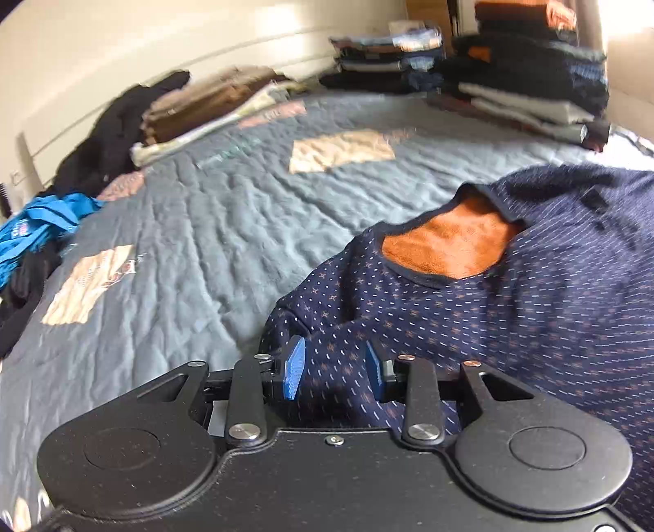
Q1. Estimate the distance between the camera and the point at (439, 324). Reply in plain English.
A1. It's roughly 19.1 cm from the lens.

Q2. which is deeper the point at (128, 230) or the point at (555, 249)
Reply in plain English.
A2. The farther one is the point at (128, 230).

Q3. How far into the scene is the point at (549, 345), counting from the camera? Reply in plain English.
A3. The point at (549, 345) sits about 16.4 cm away.

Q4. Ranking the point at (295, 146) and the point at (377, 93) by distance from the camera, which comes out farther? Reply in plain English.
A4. The point at (377, 93).

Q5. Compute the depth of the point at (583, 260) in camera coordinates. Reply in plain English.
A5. Roughly 20.7 cm from the viewpoint.

